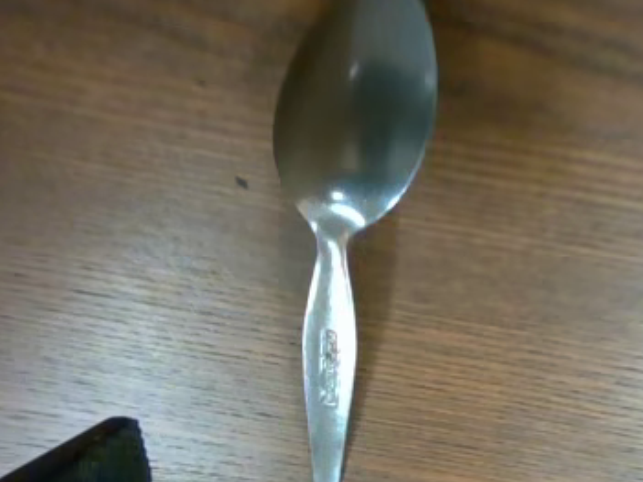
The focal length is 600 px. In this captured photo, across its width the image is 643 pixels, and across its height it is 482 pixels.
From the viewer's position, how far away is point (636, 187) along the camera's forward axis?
10.7 centimetres

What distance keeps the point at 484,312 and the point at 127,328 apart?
0.084 metres

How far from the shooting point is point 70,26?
0.118 meters

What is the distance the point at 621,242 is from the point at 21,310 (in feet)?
0.454

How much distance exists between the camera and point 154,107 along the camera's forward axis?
0.122 metres

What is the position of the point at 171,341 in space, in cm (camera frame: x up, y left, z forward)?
(-2.4, 3.5, 15.0)

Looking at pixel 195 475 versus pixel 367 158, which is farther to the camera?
pixel 195 475

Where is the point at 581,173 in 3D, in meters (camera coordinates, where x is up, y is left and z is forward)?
(0.013, -0.050, 0.108)

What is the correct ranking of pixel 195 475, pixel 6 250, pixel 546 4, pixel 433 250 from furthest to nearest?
pixel 195 475 → pixel 6 250 → pixel 433 250 → pixel 546 4

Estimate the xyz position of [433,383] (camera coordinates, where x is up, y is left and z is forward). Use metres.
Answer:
(-0.034, -0.027, 0.139)

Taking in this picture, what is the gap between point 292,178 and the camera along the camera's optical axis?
10.7 centimetres

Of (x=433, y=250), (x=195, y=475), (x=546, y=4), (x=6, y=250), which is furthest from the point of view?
(x=195, y=475)

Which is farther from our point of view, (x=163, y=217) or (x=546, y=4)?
(x=163, y=217)

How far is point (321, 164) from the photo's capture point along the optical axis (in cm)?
10.3

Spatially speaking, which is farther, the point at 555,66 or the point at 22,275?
the point at 22,275

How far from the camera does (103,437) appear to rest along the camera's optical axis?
9.1cm

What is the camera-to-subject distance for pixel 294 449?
0.525 ft

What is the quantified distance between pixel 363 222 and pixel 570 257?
0.045m

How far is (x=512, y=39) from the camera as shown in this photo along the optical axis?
0.329 ft

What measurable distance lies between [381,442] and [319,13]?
10.4 cm

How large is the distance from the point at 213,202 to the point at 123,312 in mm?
39

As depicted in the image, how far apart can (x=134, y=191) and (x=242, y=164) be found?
25 millimetres

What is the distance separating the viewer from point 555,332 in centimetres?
12.6
